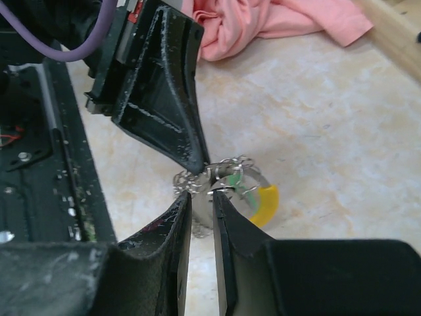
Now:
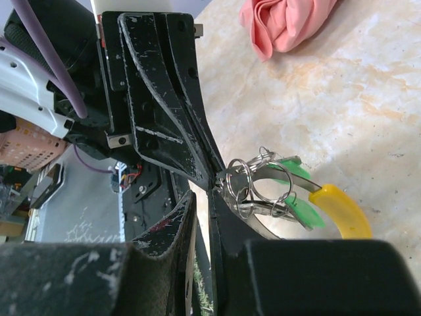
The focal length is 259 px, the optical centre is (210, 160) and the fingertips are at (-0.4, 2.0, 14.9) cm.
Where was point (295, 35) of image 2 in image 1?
[224, 51]
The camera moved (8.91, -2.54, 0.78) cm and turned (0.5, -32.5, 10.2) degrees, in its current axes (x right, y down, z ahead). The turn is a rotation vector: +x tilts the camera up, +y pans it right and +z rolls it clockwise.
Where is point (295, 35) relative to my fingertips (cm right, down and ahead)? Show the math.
Same point in image 1: (224, 51)
Lens distortion: small
With the camera's turn undone = (224, 51) rotated by (-0.5, 32.5, -10.2) degrees = (368, 17)
Parallax in x = 368 - 295 = 73 px
Pixels from centre = 368 - 210 = 158 px
Depth = (focal length * move right - pixels from centre * move ahead) / parallax = (259 * 8.91 - 158 * 0.78) / 73 = (2307.69 - 123.24) / 73 = 2184.45 / 73 = 29.9 cm
Right of the camera = (x - centre x) * depth / focal length = (295 - 210) * 29.9 / 259 = 9.8 cm
Down from the camera = (y - centre y) * depth / focal length = (35 - 160) * 29.9 / 259 = -14.4 cm
From the fingertips = (right, down, depth) - fingertips = (9.8, -14.4, 29.9) - (-0.4, 2.0, 14.9) = (10.2, -16.4, 15.0) cm
Between the fingers? no
